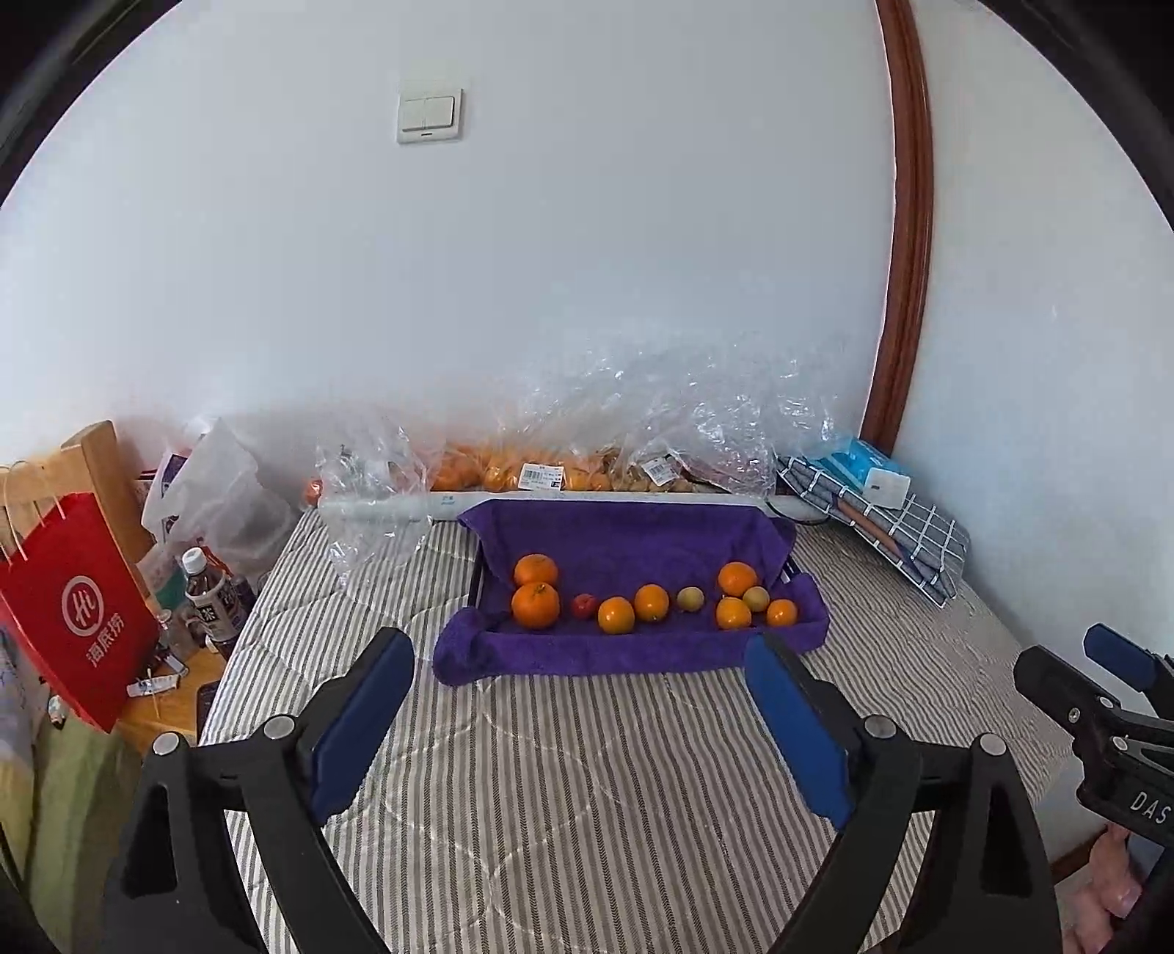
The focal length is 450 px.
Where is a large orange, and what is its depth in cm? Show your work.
Pixel: (536, 607)
Edges: (511, 608), (559, 604)
Size in pixels = sqrt((559 - 511)^2 + (608 - 604)^2) = 48 px
Actual size: about 4.1 cm
Distance from the camera = focal length * actual size / size in pixels = 450 * 4.1 / 48 = 38.4 cm
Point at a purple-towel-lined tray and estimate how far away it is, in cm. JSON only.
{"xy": [605, 548], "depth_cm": 49.4}
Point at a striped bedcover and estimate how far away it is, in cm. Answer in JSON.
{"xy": [536, 813], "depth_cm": 24.7}
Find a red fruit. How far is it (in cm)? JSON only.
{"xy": [585, 604], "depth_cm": 40.3}
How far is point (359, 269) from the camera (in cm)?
50.0
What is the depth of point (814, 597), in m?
0.40
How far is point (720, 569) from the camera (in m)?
0.47
